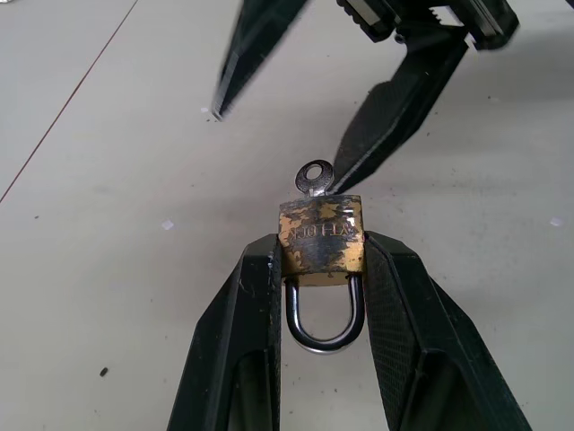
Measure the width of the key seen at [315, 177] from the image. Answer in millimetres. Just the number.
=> 11
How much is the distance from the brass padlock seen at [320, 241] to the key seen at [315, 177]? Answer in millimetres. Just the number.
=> 25
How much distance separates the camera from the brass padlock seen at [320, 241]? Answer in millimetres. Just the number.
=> 94
